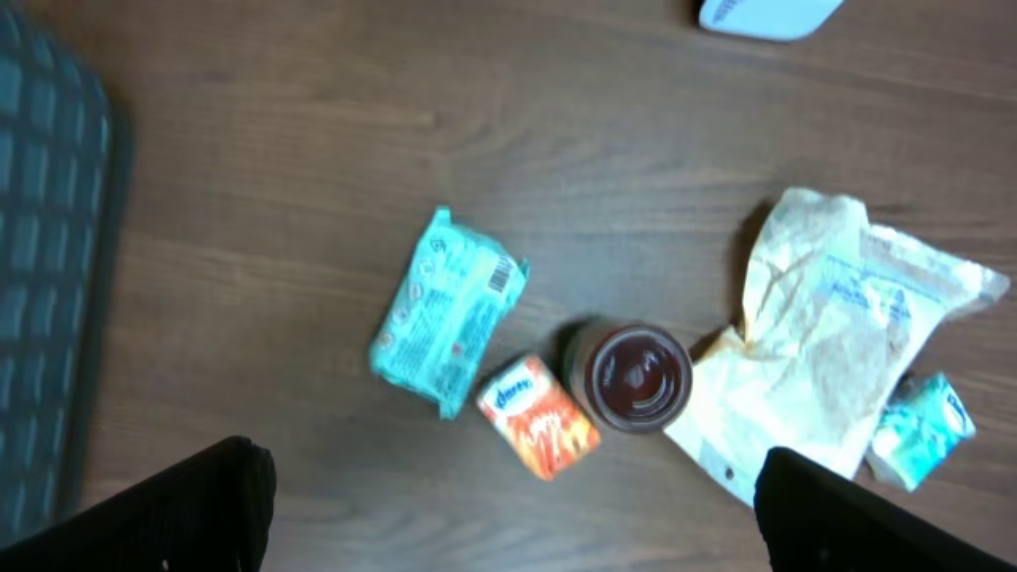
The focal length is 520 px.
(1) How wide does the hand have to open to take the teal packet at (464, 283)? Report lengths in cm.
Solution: 6.8 centimetres
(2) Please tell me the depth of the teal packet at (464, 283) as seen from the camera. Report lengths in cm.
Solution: 34.9 centimetres
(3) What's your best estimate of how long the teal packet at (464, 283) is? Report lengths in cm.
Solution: 11.3 centimetres
